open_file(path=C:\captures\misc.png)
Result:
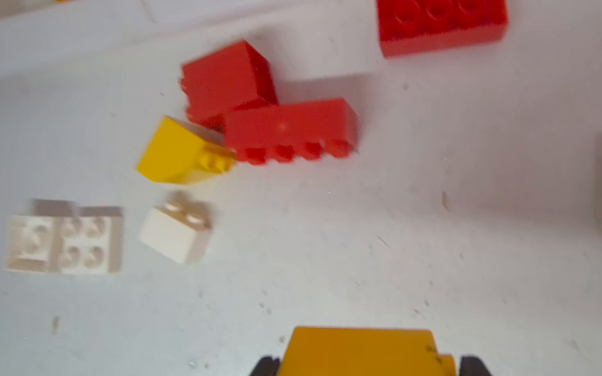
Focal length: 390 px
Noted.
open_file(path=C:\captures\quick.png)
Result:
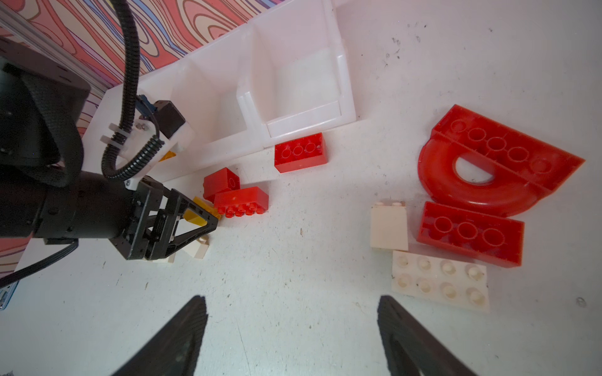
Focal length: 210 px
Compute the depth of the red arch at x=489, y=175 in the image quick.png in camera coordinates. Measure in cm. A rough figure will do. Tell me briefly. It's roughly 19 centimeters from the lens.
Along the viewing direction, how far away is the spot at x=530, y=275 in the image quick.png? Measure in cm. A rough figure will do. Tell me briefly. Estimated at 16 centimeters.
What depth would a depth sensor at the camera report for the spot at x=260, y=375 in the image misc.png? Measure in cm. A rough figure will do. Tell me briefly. About 9 centimeters from the camera.
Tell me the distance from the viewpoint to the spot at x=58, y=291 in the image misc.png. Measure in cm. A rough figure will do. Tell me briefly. Estimated at 28 centimeters.
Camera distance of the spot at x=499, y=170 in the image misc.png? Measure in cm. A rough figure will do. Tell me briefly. The camera is 19 centimeters from the spot at x=499, y=170 in the image misc.png.
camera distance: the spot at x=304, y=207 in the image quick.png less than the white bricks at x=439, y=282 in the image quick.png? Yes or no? No.
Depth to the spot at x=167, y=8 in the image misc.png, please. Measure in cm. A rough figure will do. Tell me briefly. 22 centimeters or so.
